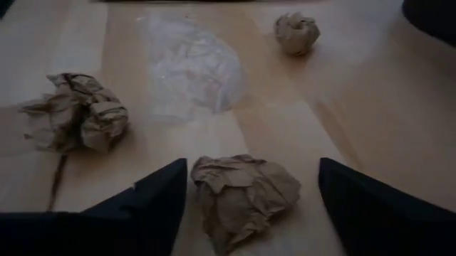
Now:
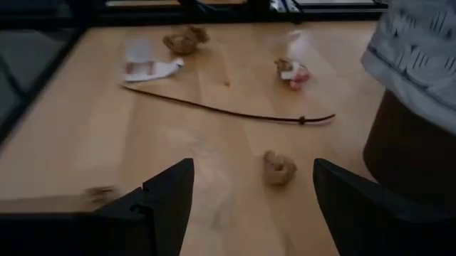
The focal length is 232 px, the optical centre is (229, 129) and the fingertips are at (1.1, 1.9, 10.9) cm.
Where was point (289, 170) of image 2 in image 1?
[310, 29]
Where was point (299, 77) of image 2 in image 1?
out of view
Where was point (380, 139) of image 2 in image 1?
out of view
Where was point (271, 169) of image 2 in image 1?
[287, 29]
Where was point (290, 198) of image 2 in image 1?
[315, 65]
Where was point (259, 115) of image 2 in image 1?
out of view
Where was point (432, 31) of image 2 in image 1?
out of view
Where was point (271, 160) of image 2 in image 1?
[285, 22]
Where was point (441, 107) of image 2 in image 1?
out of view
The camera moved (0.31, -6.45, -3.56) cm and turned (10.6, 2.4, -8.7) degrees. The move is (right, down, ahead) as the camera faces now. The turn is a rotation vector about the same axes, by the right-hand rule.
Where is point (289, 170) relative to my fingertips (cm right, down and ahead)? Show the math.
Same point in image 1: (310, 29)
Lens distortion: small
Corrected for the turn = (310, 29) rotated by (-10.6, -2.4, 8.7) degrees = (305, 89)
Shift in y = 89 − 170 = -81 px
Pixels from centre = 89 − 129 = -40 px
Depth = (focal length × move down − pixels from centre × move ahead) / shift = (232 × (-6.45) − (-40) × (-3.56)) / (-81) = (-1496.4 − 142.4) / (-81) = -1638.8 / (-81) = 20.2 cm
Right of the camera = (x − centre x) × depth / focal length = (289 − 229) × 20.2 / 232 = 5.2 cm
Down from the camera = (y − centre y) × depth / focal length = (170 − 129) × 20.2 / 232 = 3.6 cm
From the fingertips = (right, down, depth) − fingertips = (5.2, 3.6, 20.2) − (1.1, 1.9, 10.9) = (4.1, 1.7, 9.3) cm
Is that point where the fingertips would close? no
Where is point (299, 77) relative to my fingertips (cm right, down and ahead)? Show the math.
Same point in image 1: out of view, so can't triangulate
Depth ≈ 31.4 cm
Right of the camera = (x − centre x) × depth / focal length = (299 − 229) × 31.4 / 232 = 9.5 cm
Down from the camera = (y − centre y) × depth / focal length = (77 − 129) × 31.4 / 232 = -7.0 cm
From the fingertips = (right, down, depth) − fingertips = (9.5, -7.0, 31.4) − (1.1, 1.9, 10.9) = (8.4, -8.9, 20.5) cm
Is that point where the fingertips would close? no
